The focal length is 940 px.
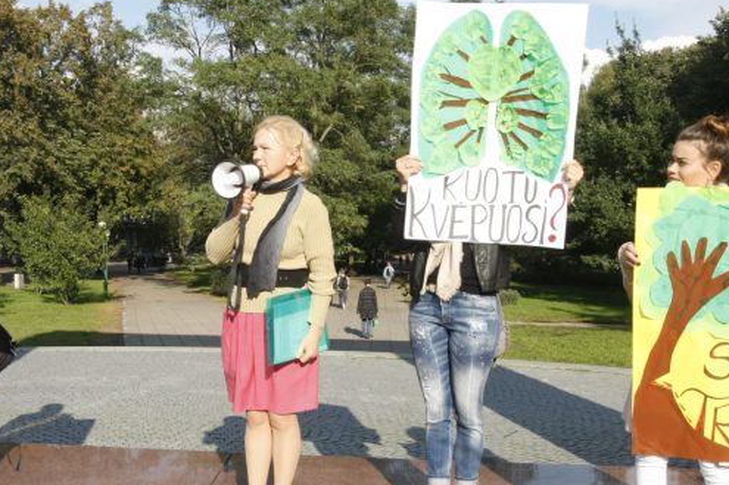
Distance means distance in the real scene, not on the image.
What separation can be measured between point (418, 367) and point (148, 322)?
69.2 feet

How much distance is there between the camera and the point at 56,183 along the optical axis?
40865 millimetres

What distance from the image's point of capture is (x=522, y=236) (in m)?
4.54

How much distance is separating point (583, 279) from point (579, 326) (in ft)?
76.9

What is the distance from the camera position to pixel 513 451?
8.55 meters

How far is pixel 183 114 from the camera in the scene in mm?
37727

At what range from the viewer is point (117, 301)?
3274cm

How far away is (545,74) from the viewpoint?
15.1 ft

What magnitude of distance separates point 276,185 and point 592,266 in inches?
1163

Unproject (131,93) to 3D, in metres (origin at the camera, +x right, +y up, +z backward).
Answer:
(-10.11, 6.44, -40.82)

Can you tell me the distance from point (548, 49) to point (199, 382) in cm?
852

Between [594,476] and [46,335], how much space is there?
632 inches

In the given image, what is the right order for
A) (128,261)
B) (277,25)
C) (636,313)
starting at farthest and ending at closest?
(128,261)
(277,25)
(636,313)

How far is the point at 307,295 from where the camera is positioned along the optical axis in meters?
4.30

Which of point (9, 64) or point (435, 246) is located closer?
point (435, 246)

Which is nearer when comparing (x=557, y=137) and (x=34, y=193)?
(x=557, y=137)

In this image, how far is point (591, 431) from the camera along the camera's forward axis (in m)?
9.84

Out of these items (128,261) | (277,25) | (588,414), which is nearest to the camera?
(588,414)

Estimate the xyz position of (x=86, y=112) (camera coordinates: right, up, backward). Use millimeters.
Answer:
(-12861, 5987, -43196)

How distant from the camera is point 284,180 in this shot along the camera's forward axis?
435cm

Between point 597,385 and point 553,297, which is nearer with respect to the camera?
point 597,385

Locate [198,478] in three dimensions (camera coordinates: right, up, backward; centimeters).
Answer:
(-102, -144, -562)

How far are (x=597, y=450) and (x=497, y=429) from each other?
114 centimetres
